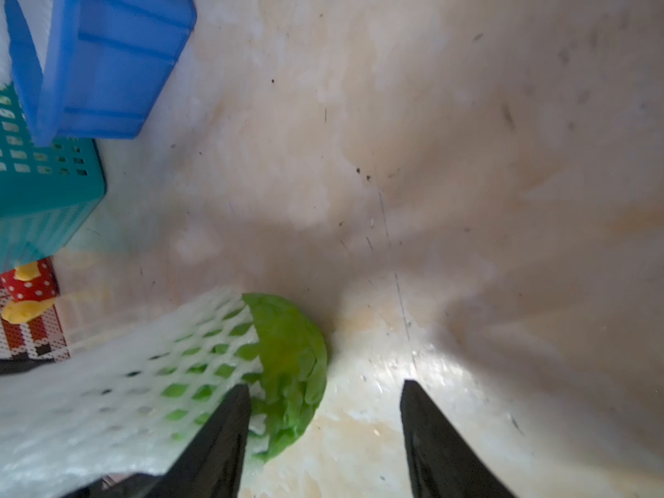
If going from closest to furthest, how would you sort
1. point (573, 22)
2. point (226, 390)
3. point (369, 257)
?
point (573, 22) < point (226, 390) < point (369, 257)

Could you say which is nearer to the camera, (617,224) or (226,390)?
(617,224)

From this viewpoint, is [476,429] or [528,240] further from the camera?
[476,429]

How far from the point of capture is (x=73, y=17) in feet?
0.384

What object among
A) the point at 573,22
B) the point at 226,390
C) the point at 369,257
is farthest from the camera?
the point at 369,257

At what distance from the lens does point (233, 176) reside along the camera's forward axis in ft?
0.532

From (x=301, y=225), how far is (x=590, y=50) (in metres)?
0.111

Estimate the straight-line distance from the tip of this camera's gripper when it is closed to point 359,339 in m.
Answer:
0.042

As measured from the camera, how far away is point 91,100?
166mm

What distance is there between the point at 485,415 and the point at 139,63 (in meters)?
0.241

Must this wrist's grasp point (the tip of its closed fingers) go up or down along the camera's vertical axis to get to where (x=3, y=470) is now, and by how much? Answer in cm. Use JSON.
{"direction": "down", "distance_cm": 1.9}

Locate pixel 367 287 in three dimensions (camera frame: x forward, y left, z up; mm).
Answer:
(125, -16, -16)

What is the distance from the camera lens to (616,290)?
0.264 feet

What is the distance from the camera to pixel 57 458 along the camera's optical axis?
0.296ft

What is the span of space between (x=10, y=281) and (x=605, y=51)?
0.733 meters

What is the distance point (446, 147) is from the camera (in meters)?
0.097

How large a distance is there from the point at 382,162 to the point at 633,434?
109 millimetres

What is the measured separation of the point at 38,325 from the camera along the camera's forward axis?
1.881ft

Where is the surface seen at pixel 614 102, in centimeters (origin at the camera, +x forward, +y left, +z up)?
(7.4, -7.2, 3.5)

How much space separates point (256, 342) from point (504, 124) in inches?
4.42

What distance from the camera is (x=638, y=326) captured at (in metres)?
0.079

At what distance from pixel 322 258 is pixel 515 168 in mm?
83

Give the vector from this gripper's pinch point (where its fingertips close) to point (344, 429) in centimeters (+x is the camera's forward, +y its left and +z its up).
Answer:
(5.4, -1.0, -4.0)

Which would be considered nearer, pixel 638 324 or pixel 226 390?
pixel 638 324

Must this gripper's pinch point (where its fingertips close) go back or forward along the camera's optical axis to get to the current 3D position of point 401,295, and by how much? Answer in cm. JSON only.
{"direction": "forward", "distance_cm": 2.1}

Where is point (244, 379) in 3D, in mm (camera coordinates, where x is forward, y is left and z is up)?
(105, 33, -46)

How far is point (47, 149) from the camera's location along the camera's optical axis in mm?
231
